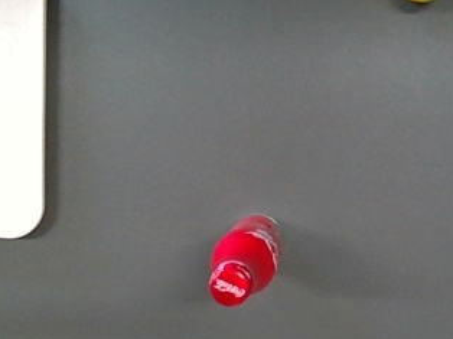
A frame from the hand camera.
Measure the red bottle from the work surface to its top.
about 166 mm
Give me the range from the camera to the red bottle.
about 390 mm
